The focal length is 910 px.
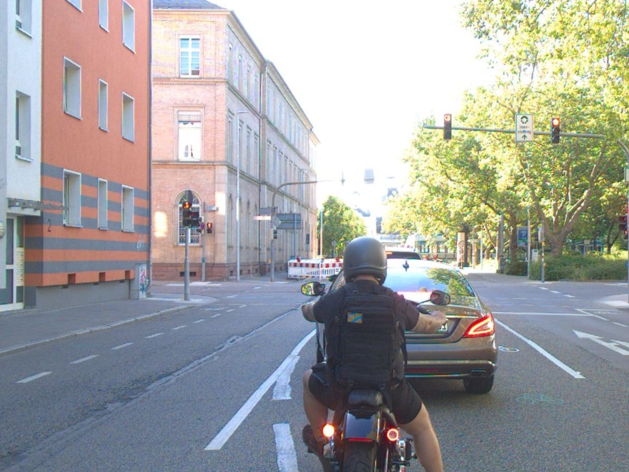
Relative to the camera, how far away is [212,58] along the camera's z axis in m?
49.2

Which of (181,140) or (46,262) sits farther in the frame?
(181,140)

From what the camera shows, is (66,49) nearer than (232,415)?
No

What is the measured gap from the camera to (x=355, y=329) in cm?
480

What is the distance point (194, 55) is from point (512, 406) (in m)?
42.8

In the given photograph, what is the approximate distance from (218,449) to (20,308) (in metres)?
16.2

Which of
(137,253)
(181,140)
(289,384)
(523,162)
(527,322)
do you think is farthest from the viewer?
(523,162)

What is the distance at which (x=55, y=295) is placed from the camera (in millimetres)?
23793

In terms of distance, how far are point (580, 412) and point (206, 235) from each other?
4107 cm

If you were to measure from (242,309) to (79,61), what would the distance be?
774 cm

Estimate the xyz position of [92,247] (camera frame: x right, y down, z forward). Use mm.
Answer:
(-6108, 293, 26011)

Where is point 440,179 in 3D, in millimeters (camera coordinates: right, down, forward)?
(10665, -4574, 76785)

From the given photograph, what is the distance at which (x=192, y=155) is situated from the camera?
49430 mm

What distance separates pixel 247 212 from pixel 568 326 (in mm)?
37789

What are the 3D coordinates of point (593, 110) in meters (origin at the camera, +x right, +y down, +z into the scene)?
(15.94, -6.85, 50.93)

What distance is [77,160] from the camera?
25.0 m

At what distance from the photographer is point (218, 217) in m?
48.9

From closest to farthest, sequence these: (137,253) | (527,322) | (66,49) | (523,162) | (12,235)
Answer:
(527,322) < (12,235) < (66,49) < (137,253) < (523,162)

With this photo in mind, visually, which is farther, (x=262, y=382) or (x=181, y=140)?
(x=181, y=140)

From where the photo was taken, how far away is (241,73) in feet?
179

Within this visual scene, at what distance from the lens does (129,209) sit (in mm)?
30289

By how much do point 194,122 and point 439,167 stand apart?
3435 centimetres

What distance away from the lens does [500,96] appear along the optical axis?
5217cm
